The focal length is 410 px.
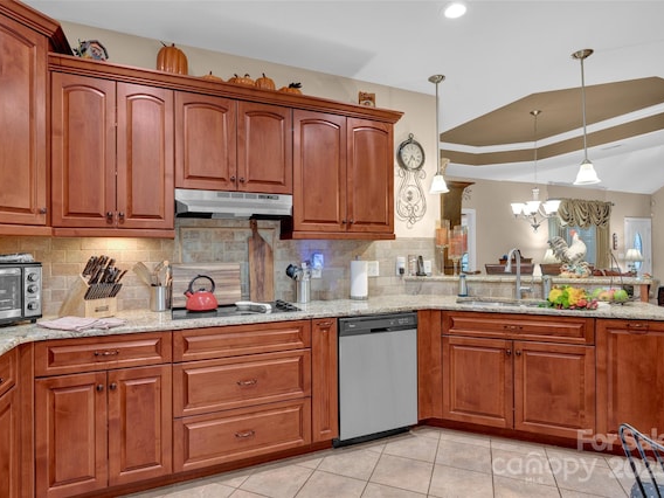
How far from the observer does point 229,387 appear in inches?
91.1

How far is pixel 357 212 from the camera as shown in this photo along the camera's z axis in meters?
3.08

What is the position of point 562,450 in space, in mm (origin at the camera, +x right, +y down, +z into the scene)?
(1484, 1297, 2639)

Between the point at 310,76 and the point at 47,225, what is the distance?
2215mm

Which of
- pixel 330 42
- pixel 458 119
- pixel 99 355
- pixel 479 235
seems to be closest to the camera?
pixel 99 355

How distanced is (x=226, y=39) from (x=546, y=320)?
9.46ft

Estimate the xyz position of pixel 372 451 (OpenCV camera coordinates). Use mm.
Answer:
(260, 1312, 2627)

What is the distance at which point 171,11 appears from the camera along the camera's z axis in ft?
8.16

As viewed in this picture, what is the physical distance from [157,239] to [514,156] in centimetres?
661

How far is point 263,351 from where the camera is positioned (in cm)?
240

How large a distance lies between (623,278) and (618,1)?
187 cm

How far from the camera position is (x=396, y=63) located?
10.6 feet

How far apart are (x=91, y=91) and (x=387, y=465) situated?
279cm

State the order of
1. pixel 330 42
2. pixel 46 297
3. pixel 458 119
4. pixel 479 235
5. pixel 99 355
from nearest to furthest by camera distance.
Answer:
pixel 99 355, pixel 46 297, pixel 330 42, pixel 458 119, pixel 479 235

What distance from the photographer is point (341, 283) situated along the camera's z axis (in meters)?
3.37

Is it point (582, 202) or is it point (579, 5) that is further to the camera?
point (582, 202)

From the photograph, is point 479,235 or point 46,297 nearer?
point 46,297

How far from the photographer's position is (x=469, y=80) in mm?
3554

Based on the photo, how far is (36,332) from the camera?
1941 millimetres

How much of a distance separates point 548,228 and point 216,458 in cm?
927

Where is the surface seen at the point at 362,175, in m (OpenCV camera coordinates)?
(0.24, -0.56, 3.11)

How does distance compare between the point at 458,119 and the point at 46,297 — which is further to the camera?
the point at 458,119

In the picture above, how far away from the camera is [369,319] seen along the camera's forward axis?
2707mm
